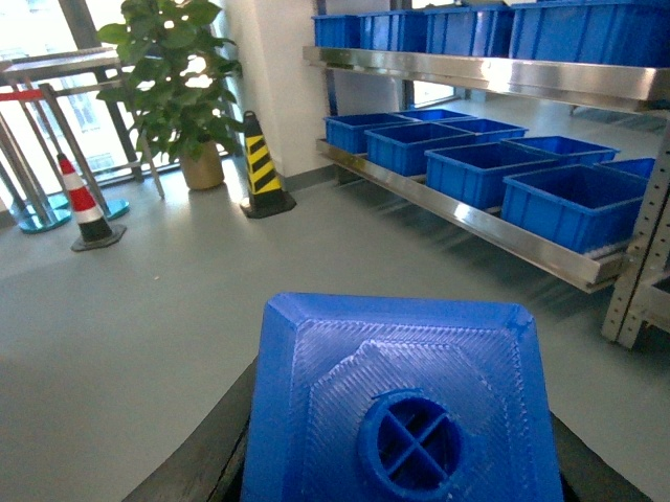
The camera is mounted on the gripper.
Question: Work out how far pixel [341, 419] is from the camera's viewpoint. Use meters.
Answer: Approximately 0.063 meters.

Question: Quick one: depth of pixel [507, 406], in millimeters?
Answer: Depth: 65 millimeters.

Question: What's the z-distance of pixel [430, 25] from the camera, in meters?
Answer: Roughly 1.688 meters.

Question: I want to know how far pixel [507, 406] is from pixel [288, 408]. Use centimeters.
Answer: Looks like 3.3 centimeters.

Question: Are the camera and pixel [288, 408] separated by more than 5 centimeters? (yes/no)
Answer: Yes

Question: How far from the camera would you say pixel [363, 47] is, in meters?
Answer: Depth: 2.142 meters.

